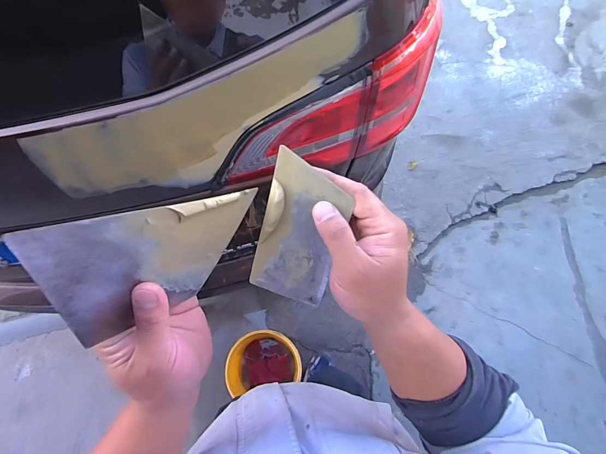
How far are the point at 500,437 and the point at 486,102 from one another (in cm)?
193.7

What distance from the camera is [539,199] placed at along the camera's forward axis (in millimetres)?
1610

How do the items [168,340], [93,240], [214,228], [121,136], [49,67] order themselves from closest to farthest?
[93,240]
[168,340]
[214,228]
[121,136]
[49,67]

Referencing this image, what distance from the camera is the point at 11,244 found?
0.510ft

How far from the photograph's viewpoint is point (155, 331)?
0.803 feet

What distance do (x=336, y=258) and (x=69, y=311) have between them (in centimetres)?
18.0

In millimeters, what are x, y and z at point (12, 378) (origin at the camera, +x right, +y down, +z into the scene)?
(-1207, 629, 1388)

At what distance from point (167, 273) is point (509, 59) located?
2.326 metres

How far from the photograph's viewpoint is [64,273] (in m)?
0.185

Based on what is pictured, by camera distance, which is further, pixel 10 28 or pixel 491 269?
pixel 491 269

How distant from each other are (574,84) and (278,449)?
95.70 inches

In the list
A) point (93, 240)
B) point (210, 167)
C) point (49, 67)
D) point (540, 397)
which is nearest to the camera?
point (93, 240)

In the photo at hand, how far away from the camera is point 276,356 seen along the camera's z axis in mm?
1330

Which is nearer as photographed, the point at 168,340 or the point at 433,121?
the point at 168,340

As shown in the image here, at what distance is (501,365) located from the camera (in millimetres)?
1426

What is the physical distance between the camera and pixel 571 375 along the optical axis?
135.7 centimetres

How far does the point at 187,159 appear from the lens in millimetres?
465

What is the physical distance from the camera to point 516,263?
151.9cm

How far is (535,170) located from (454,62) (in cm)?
75.7

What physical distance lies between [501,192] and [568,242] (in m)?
0.366

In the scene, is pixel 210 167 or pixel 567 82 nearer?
pixel 210 167

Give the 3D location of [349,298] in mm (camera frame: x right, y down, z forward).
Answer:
(36, 57, 264)

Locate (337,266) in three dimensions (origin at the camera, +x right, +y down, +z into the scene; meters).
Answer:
(0.027, 0.031, 0.264)
